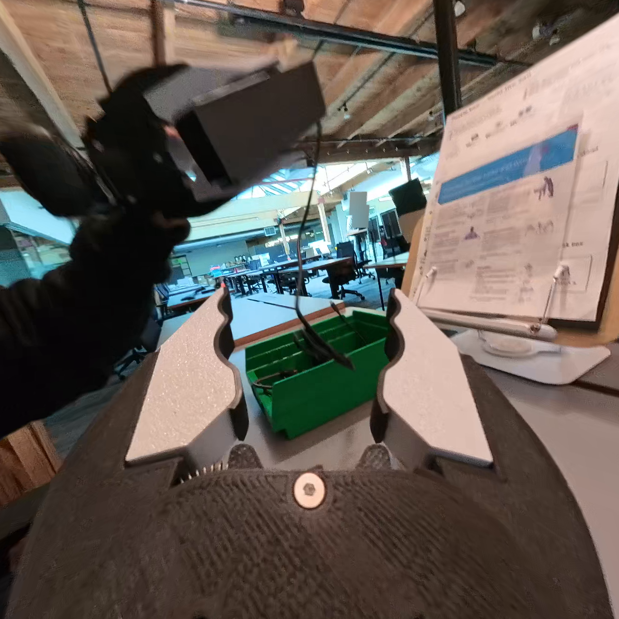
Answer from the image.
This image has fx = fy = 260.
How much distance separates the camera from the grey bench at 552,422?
32.1 cm, roughly.

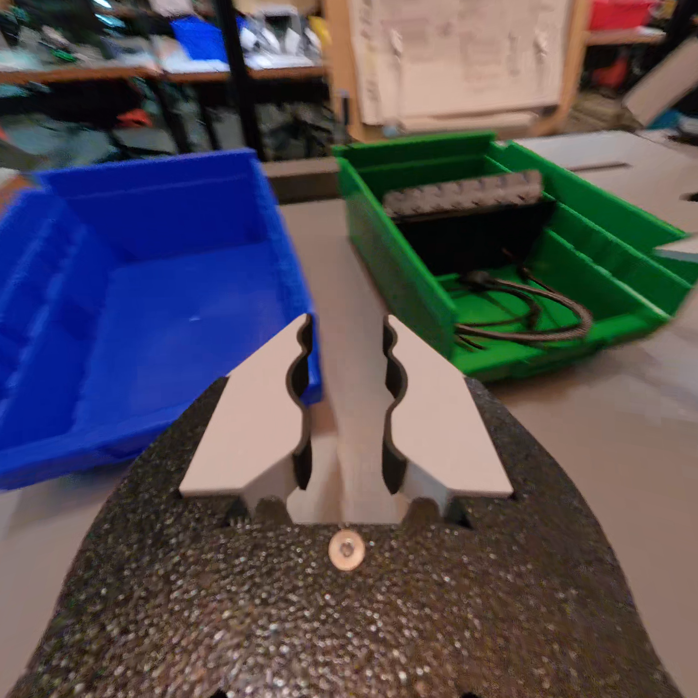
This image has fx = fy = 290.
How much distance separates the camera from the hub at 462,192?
33.3 cm, roughly.

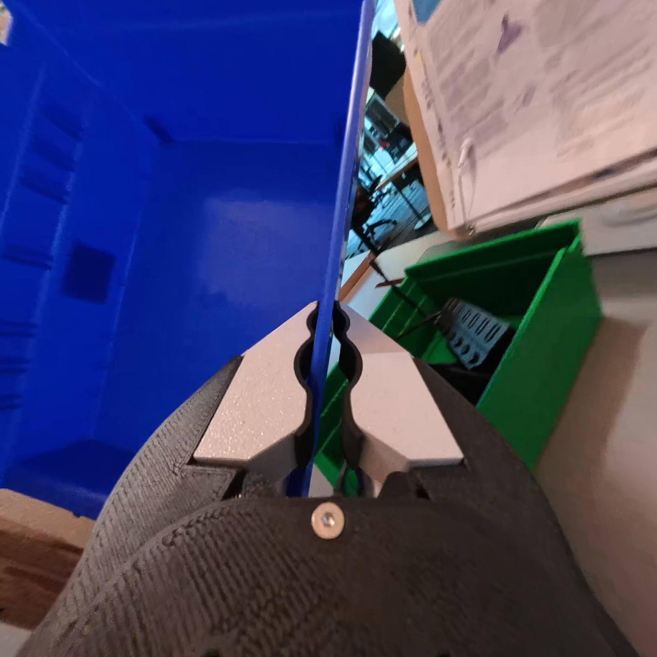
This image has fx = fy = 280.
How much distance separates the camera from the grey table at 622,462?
18.6 cm, roughly.

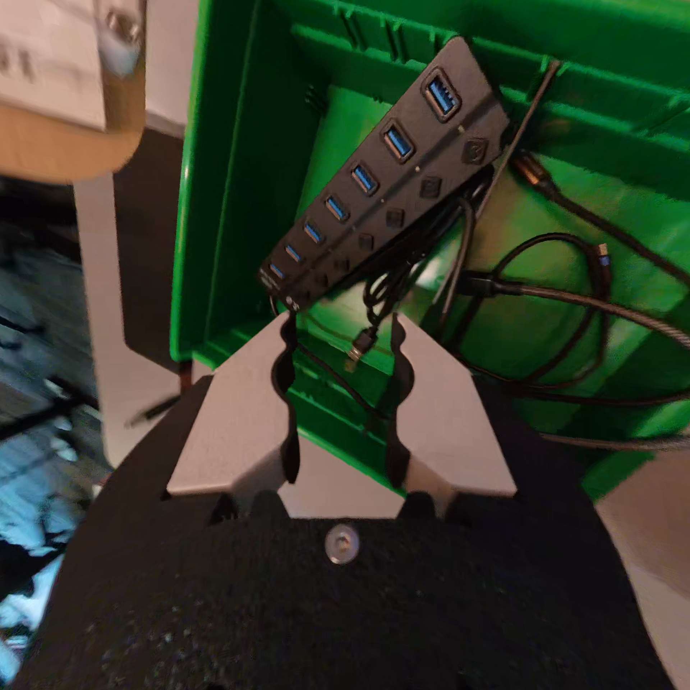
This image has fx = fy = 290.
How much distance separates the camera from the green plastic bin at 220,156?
16.2 cm, roughly.

